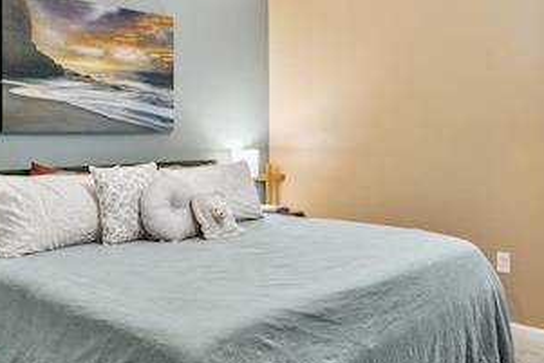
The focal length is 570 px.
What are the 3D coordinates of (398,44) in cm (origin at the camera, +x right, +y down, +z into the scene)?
(89, -98, 402)

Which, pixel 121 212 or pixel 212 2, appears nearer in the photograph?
pixel 121 212

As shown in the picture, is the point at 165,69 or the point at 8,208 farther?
the point at 165,69

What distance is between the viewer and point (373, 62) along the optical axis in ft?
13.7

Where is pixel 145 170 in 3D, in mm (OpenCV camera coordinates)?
(-727, -67, 3193)

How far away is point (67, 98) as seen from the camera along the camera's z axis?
340cm

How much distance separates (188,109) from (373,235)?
6.09ft

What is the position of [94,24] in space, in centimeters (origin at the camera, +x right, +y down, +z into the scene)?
(-113, -101, 350)

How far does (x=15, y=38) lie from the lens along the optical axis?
3148 millimetres

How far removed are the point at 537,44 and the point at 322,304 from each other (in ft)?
7.87

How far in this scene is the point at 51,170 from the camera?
3.26m

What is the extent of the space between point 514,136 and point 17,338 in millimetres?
2978

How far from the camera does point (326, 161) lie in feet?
14.8

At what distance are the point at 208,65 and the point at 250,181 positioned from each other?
1152 mm

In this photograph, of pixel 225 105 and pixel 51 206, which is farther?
pixel 225 105

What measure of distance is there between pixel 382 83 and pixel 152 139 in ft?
5.59

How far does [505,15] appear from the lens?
3.54 metres

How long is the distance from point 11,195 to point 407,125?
2.64 metres

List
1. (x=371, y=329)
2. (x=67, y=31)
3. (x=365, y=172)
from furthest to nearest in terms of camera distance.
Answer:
1. (x=365, y=172)
2. (x=67, y=31)
3. (x=371, y=329)

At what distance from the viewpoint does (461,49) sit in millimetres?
3730

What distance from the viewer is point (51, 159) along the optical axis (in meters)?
3.40

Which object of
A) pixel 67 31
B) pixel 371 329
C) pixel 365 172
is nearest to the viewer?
pixel 371 329

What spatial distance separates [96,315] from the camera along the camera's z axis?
1.82 metres
